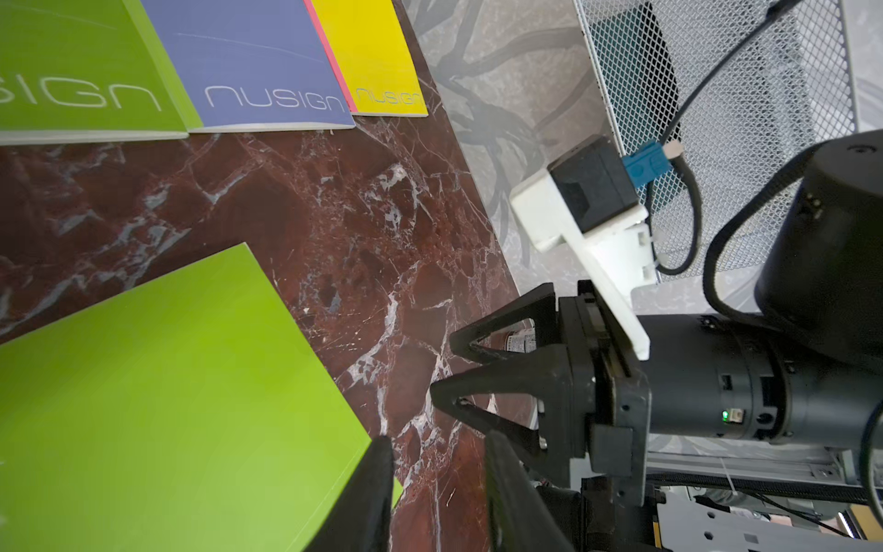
Q: Suppose you drive the end effector forward by 600 millimetres. Would you still come up short of the yellow cover at (363, 39)? (Y/N)
A: N
Q: Please give the horizontal and the vertical move that line up the jaws with the green notebook at (81, 83). No need to be exact.
A: 180 millimetres to the left, 98 millimetres up
Q: What move do the gripper fingers need, in their own frame, to reach the purple notebook at (246, 52)? No need to be exact.
A: 143 millimetres to the left, 122 millimetres up, 211 millimetres forward
Q: Which side of the fingers is the yellow cover at (363, 39) on, and how far over? No need to be exact.
A: 84 millimetres to the left
Q: If we only count the gripper's forward direction, how far is the green notebook at (81, 83) from the fingertips? No need to be exact.
A: 117 millimetres
